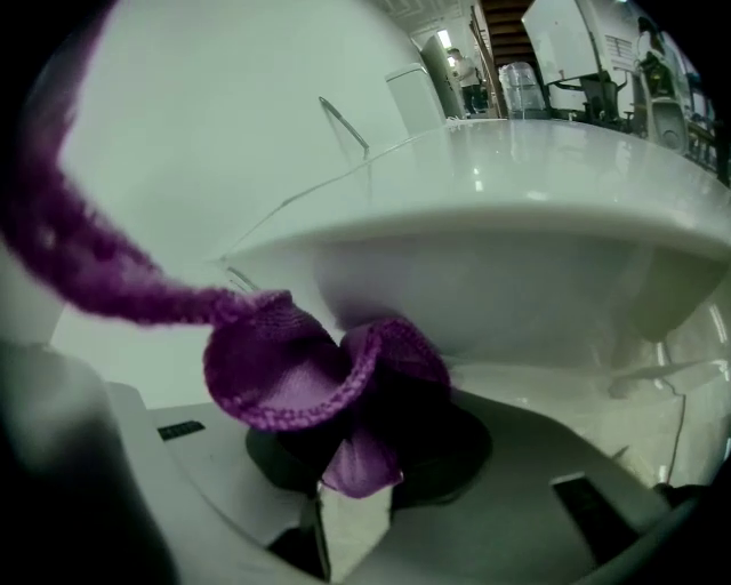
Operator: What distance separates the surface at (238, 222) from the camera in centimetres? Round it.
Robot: 33 cm.
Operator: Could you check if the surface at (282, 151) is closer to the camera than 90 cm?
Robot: Yes.
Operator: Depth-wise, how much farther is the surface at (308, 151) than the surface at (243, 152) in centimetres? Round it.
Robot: 15 cm.
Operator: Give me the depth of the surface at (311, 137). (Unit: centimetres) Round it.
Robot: 44 cm.
